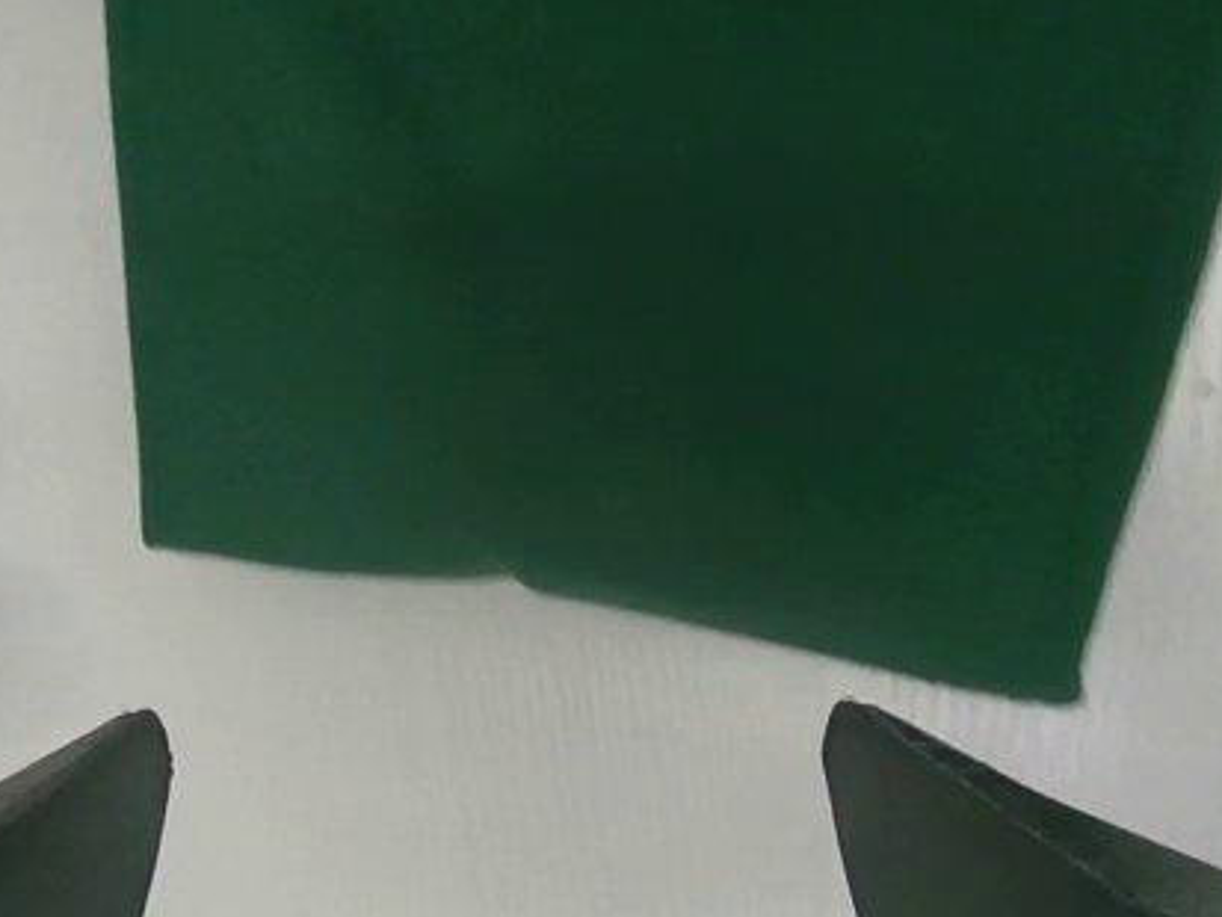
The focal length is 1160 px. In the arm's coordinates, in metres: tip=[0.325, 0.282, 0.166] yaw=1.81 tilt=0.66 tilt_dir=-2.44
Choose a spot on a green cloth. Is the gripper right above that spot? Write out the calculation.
Green cloth: at (693, 246)
Going straight down, the gripper lands at: (676, 529)
Offset right in the picture ≈ 0.001 m
Offset up in the picture ≈ 0.060 m
Picture right, in the arm's axes = (cos(yaw), sin(yaw)) = (cos(1.81), sin(1.81)) = (-0.237, 0.972)
Picture up, in the arm's axes = (-sin(yaw), cos(yaw)) = (-0.972, -0.237)
Move = offset right * picture right + offset up * picture up = 0.001 * (-0.237, 0.972) + 0.060 * (-0.972, -0.237) = (-0.059, -0.013) m
Target = tip + move = (0.325, 0.282) + (-0.059, -0.013) = (0.266, 0.269) m
Length of the move = sqrt((-0.059)^2 + (-0.013)^2) = 0.060 m
Lined up (within 0.02 m)? 0.060 >= 0.02, so no
